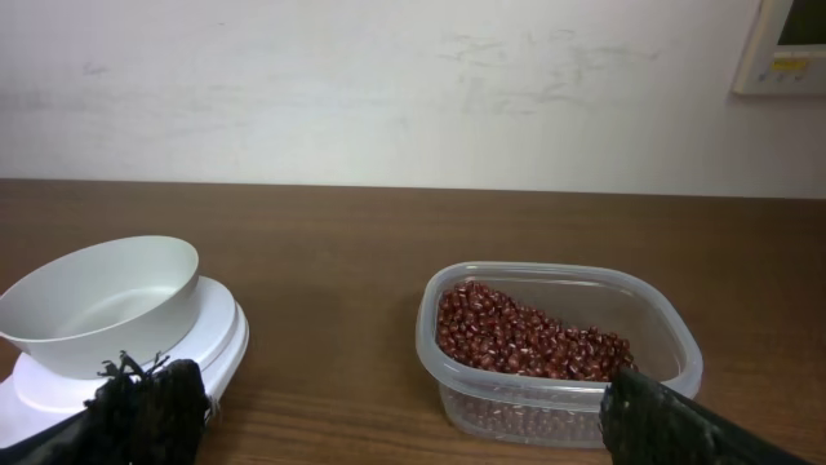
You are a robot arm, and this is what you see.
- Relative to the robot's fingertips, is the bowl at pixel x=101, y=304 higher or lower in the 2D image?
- The bowl at pixel x=101, y=304 is higher in the 2D image.
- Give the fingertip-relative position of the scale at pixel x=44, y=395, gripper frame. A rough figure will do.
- It's 23 cm to the left, 13 cm down and 12 cm forward.
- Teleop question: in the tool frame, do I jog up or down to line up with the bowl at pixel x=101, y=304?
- For pointing at the bowl at pixel x=101, y=304, the required vertical shift in the tool frame is down.
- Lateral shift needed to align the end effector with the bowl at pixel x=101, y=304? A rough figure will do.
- Maybe 25 cm to the left.
